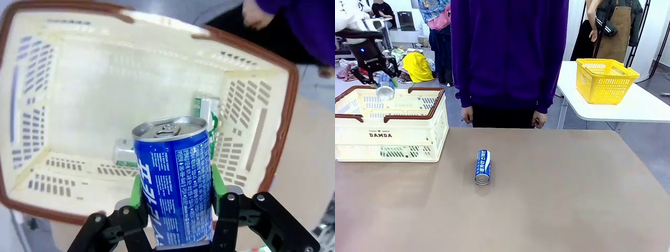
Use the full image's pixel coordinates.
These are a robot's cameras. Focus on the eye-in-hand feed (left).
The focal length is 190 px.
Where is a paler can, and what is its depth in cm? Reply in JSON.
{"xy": [124, 153], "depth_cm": 35.9}
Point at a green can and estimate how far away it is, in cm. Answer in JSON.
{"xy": [208, 113], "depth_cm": 36.7}
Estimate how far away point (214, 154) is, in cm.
40.5
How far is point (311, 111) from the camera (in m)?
0.483
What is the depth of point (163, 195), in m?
0.107
